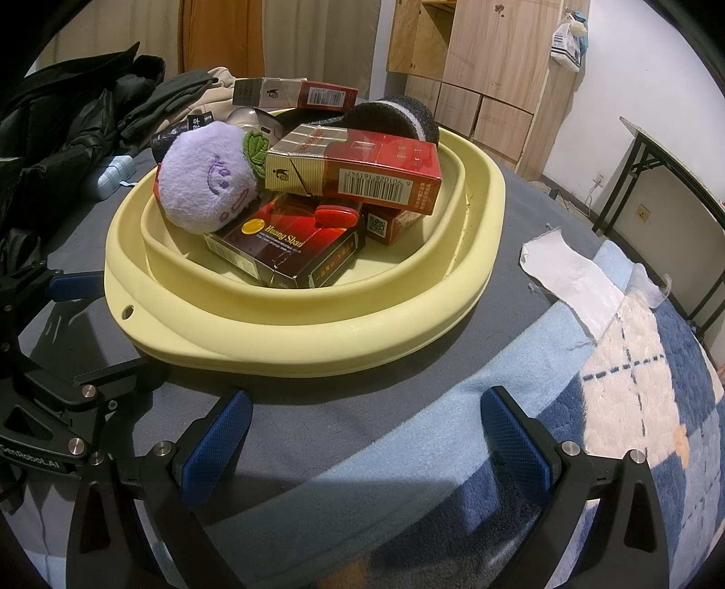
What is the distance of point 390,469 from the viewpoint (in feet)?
0.309

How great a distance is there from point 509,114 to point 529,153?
275 millimetres

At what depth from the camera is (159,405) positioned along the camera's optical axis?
100 millimetres

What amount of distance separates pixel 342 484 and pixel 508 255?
0.575ft

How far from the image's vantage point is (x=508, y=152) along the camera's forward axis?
1346 millimetres

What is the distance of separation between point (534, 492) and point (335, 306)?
10.0 centimetres

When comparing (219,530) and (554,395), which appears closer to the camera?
(219,530)

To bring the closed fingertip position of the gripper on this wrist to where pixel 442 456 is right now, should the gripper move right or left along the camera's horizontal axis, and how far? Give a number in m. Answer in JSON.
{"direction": "right", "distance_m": 0.031}

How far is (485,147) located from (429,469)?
1.931 metres

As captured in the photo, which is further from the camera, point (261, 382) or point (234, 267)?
point (234, 267)

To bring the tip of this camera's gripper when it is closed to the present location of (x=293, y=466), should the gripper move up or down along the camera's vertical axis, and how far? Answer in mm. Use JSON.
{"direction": "down", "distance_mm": 24}

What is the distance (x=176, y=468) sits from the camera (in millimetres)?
58

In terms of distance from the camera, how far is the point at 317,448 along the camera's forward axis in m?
0.100

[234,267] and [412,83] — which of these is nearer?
[234,267]

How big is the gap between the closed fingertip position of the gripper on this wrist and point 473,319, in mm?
68

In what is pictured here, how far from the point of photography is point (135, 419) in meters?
0.092

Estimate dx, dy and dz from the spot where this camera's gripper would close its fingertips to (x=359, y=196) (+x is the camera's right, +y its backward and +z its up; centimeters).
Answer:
(-0.3, -0.1, 9.4)

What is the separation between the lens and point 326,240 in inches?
5.06

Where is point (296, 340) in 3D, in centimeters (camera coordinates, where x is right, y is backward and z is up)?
(-2.1, -8.7, -0.9)

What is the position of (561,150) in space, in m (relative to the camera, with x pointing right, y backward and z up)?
(1.402, -1.352, 1.143)

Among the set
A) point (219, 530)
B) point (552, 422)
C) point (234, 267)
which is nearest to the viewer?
point (219, 530)

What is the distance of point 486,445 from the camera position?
99 mm

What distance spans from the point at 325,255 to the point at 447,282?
0.055 metres

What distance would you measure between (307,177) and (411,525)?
160 mm

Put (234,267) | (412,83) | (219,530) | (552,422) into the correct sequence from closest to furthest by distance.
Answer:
(219,530) < (552,422) < (234,267) < (412,83)

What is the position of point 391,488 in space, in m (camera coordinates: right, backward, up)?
(0.011, -0.089, -0.066)

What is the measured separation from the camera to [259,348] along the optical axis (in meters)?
0.085
